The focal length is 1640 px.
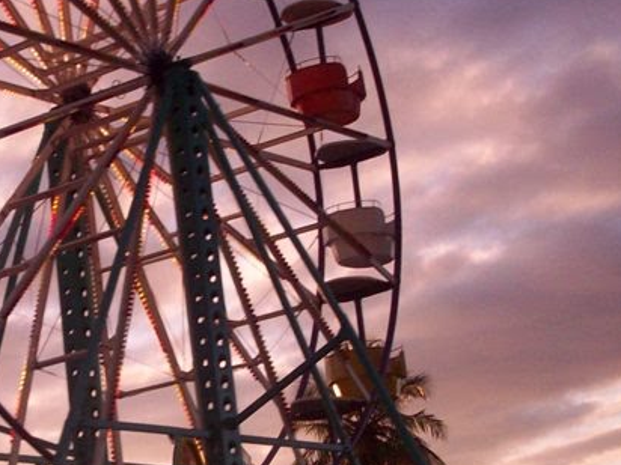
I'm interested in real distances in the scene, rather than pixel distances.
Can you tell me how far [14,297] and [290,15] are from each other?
652 centimetres

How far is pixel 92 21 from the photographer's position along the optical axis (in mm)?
23368

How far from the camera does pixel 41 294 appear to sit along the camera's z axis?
2535 cm

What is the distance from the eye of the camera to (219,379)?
20.8 meters

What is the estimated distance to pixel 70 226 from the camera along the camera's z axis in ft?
83.0

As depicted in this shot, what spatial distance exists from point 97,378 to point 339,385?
719 cm

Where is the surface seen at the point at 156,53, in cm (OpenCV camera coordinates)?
(-219, -254, 2344)

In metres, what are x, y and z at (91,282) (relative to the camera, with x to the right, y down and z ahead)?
(-3.48, 0.78, 26.02)

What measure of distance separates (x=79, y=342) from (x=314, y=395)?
13.8 ft

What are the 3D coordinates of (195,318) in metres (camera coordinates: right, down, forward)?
(-1.48, 1.10, 21.08)

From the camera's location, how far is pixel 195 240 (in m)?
21.5

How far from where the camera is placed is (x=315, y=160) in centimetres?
2753

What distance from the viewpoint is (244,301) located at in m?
26.8

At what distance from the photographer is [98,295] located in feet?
84.8

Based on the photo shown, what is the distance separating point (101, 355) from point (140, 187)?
276 cm

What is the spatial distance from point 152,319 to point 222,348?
252 inches

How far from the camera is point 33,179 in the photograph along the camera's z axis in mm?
24856
